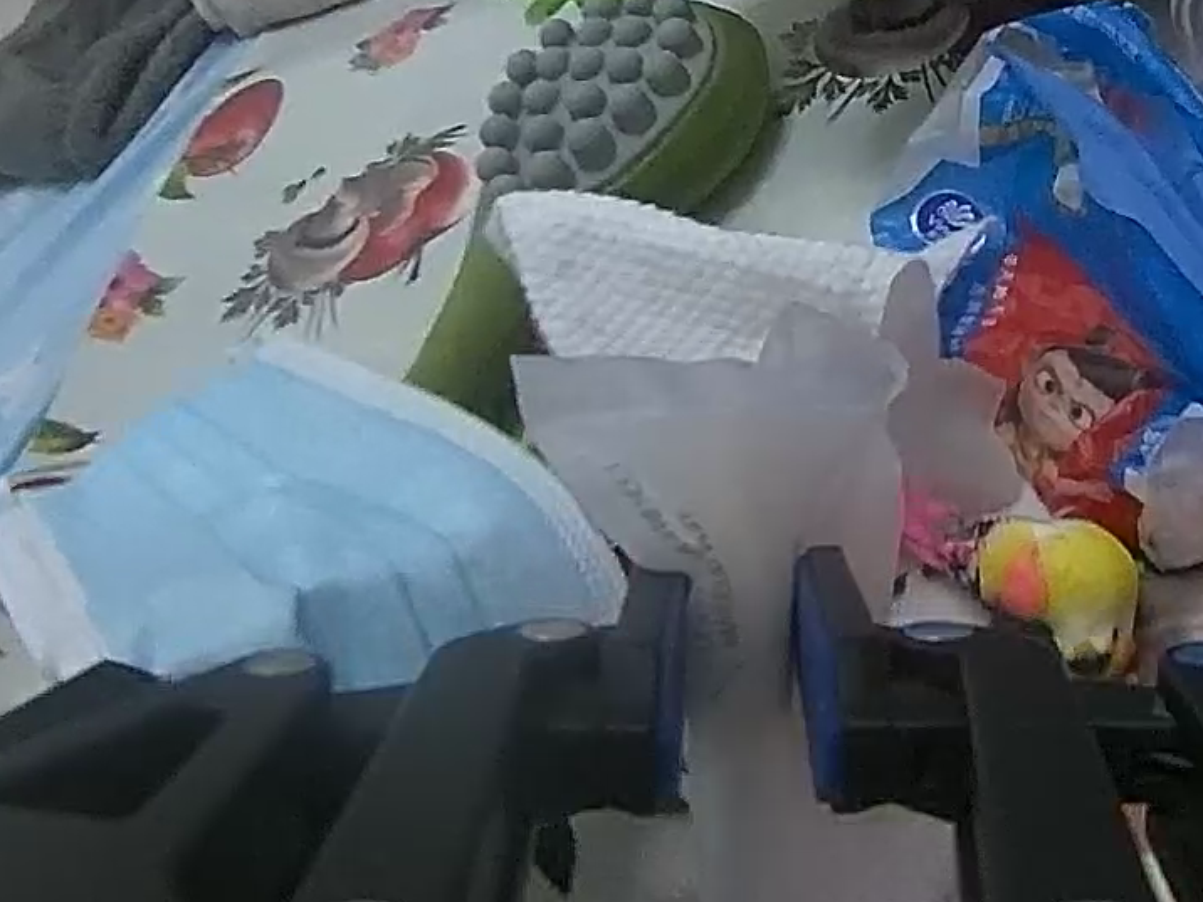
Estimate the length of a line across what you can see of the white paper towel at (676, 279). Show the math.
True span ≈ 8.6 cm
Opposite edges: (513, 272), (889, 290)
Apparent span = √((889 - 513)² + (290 - 272)²) = 376 px
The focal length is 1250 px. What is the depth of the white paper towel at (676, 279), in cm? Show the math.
Depth = focal length × true span / apparent span = 1250 × 8.6 / 376 = 28.6 cm
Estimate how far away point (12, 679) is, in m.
0.377
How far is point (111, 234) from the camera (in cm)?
62.4
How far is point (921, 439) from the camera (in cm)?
27.8
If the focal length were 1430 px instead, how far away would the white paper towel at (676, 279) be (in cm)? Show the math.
Depth = focal length × true span / apparent span = 1430 × 8.6 / 376 = 32.7 cm
